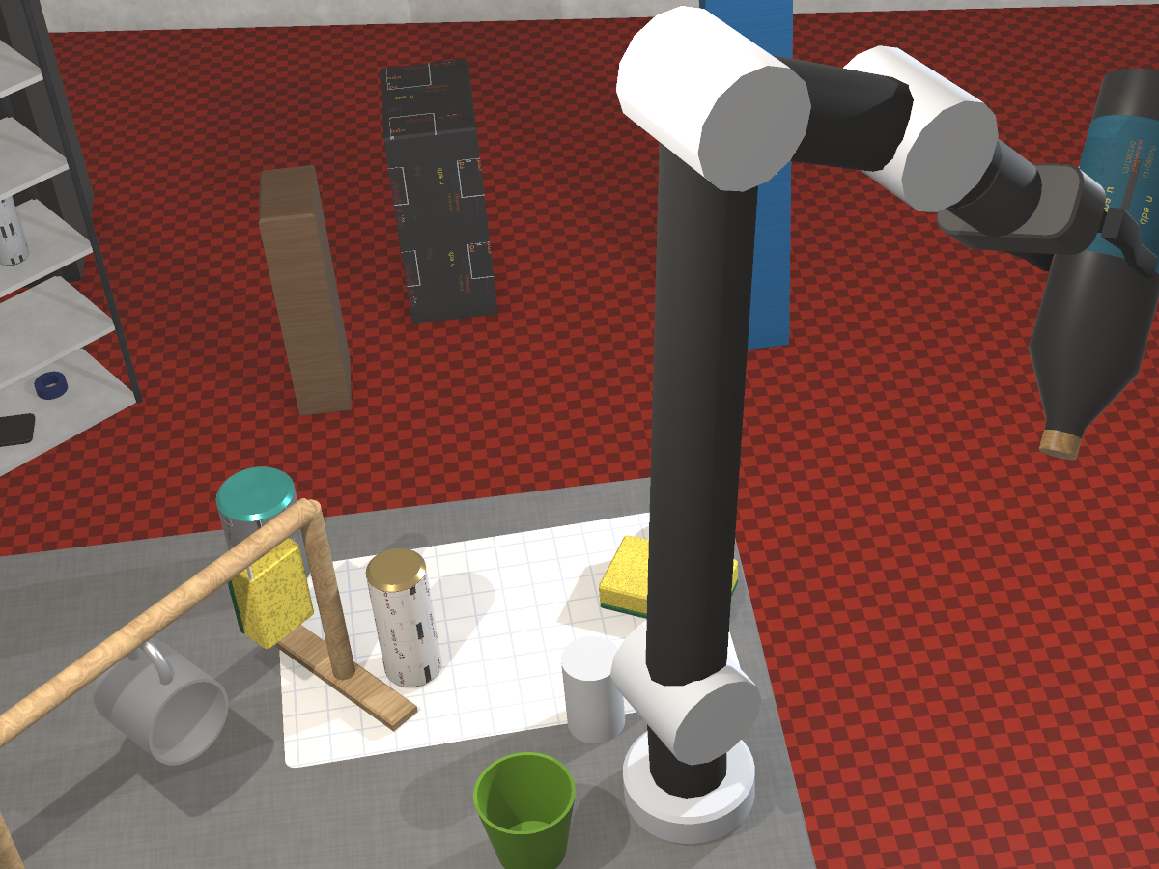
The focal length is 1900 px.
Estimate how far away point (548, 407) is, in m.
3.24
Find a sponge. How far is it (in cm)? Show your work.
Position in the image: (272, 596)
Edge pixels: (237, 623), (305, 573)
Span in the image = sqrt((305 - 237)^2 + (623 - 573)^2) = 84 px
True span: about 7.3 cm
Depth = focal length * true span / span in the image = 1900 * 7.3 / 84 = 165.1 cm
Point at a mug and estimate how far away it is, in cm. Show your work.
Position in the image: (147, 691)
Edge pixels: (116, 664), (213, 741)
Span in the image = sqrt((213 - 116)^2 + (741 - 664)^2) = 124 px
True span: about 10.3 cm
Depth = focal length * true span / span in the image = 1900 * 10.3 / 124 = 157.8 cm
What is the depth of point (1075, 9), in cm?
412.1
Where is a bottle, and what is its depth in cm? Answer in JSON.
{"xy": [1099, 280], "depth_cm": 148.9}
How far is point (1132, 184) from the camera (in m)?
1.50
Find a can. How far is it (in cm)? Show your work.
Position in the image: (404, 617)
Edge pixels: (376, 623), (433, 612)
Span in the image = sqrt((433 - 376)^2 + (623 - 612)^2) = 58 px
True span: about 5.1 cm
Depth = focal length * true span / span in the image = 1900 * 5.1 / 58 = 167.1 cm
